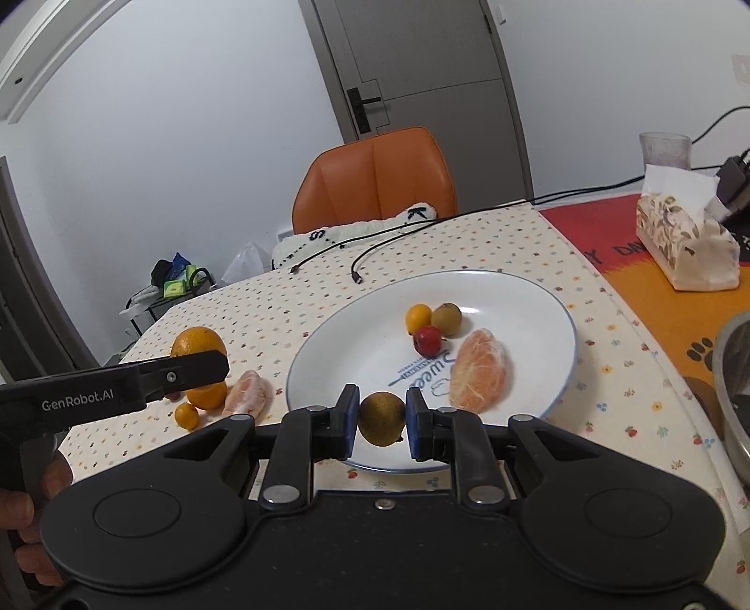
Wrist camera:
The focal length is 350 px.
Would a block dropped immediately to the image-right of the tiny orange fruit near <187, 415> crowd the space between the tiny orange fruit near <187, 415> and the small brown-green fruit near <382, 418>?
yes
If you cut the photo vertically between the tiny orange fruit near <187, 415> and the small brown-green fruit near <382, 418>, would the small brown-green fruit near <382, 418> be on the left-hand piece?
no
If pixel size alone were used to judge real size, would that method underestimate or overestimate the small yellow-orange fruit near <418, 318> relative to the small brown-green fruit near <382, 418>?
underestimate
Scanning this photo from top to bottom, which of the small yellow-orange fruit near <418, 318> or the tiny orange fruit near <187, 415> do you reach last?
the tiny orange fruit
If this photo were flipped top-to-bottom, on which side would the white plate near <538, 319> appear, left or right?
right
